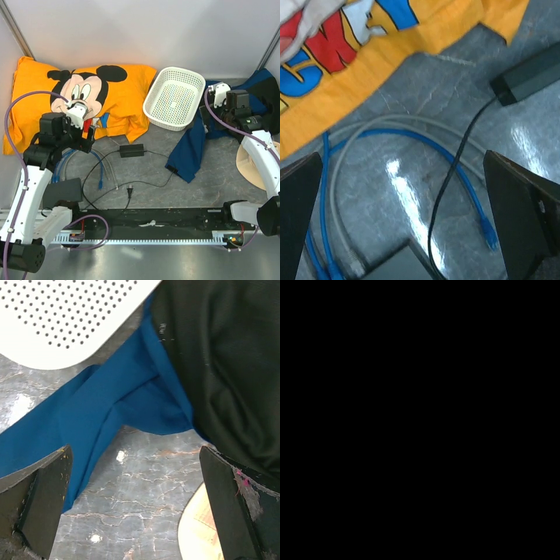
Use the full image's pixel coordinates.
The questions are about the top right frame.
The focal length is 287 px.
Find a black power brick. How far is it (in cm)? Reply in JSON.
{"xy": [547, 64], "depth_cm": 30.5}
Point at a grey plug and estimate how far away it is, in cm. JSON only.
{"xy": [355, 264], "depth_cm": 34.6}
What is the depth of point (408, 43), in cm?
34.3
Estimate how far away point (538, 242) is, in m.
0.090
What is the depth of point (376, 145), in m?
0.372
